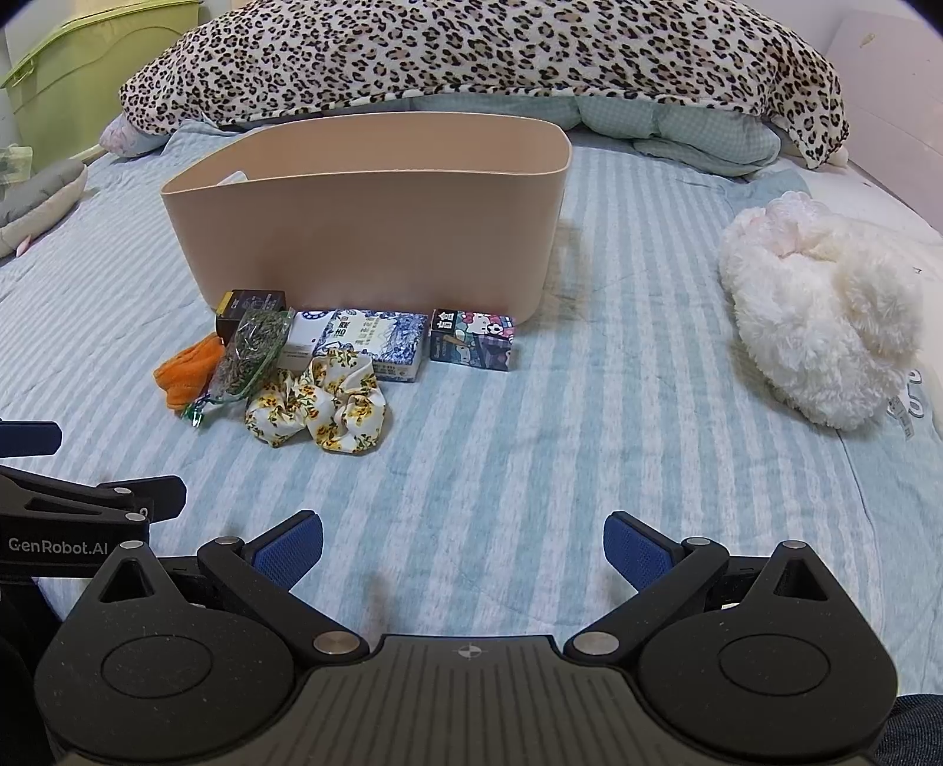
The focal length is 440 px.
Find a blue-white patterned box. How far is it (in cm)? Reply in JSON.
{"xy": [377, 342], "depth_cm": 26.0}
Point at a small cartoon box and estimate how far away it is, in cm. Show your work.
Position in the image: (471, 342)
Endpoints: (429, 333), (511, 345)
Apparent size = √((511 - 429)² + (345 - 333)²) = 83 px
Real size ≈ 5.1 cm
Distance from the camera = focal length · real size / apparent size = 440 · 5.1 / 83 = 27.0 cm
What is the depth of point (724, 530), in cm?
20.8
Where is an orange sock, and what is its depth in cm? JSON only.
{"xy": [188, 370], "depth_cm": 24.0}
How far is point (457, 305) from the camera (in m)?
0.28
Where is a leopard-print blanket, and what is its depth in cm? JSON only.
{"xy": [471, 53], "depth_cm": 55.1}
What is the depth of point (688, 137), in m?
0.60
